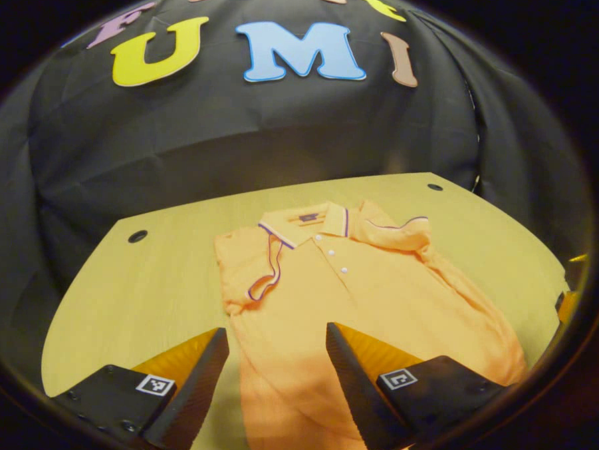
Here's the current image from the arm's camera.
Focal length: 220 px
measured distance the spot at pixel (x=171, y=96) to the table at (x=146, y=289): 59.8 centimetres.
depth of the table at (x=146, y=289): 25.4 centimetres.
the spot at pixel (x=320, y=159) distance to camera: 61.5 centimetres.
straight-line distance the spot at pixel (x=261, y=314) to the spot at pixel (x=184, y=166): 52.9 centimetres.
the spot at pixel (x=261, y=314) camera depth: 22.2 centimetres.
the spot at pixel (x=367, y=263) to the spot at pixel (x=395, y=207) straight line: 23.6 centimetres.
